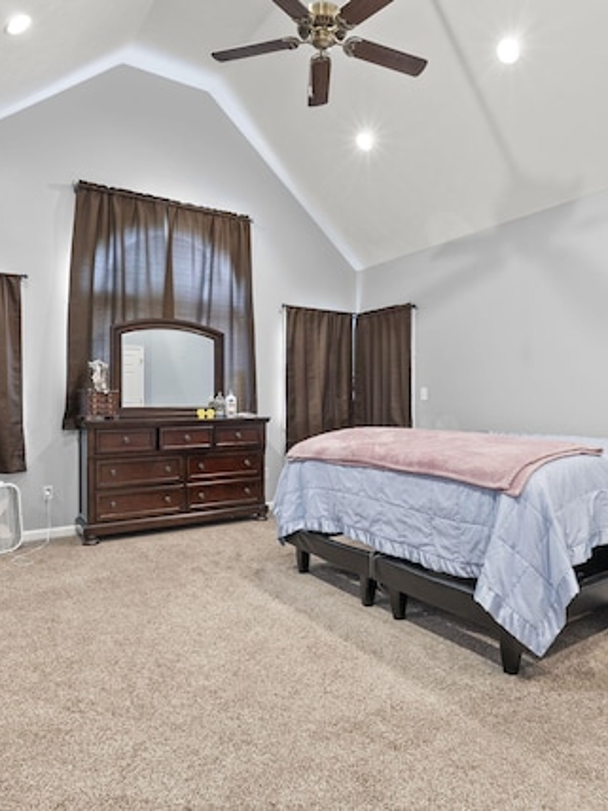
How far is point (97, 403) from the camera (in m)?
4.70
